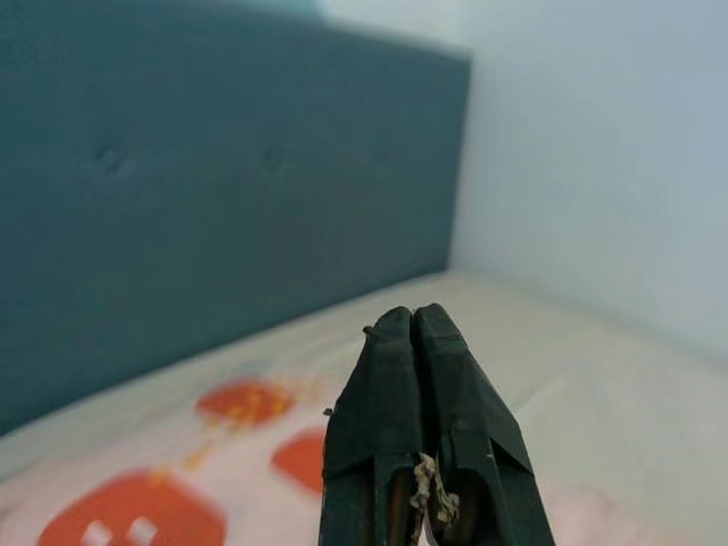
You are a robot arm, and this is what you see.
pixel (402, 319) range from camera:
3.7 in
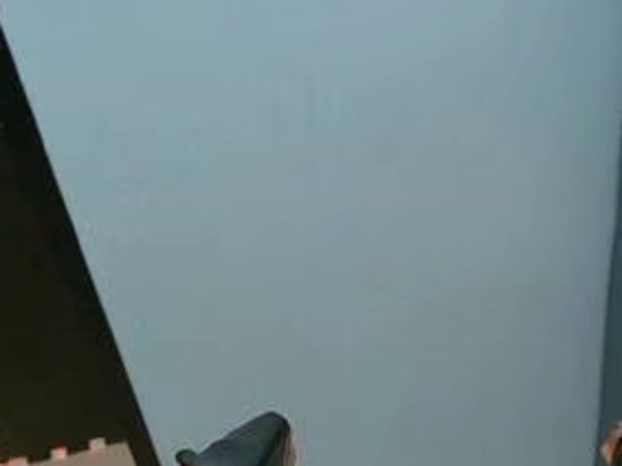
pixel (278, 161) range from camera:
25.6 in
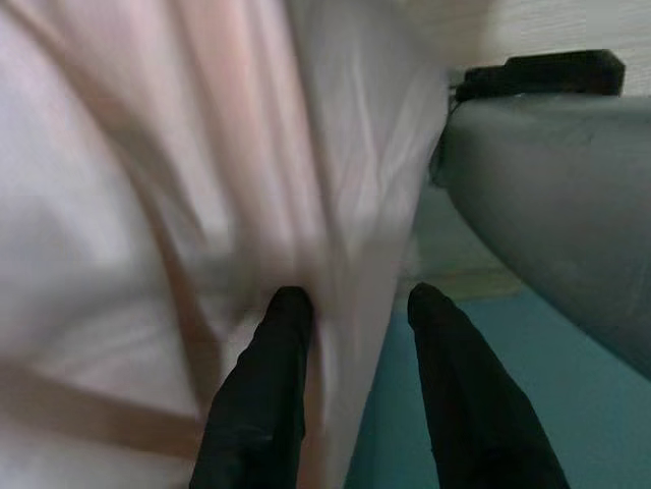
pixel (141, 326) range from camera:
3.3 in
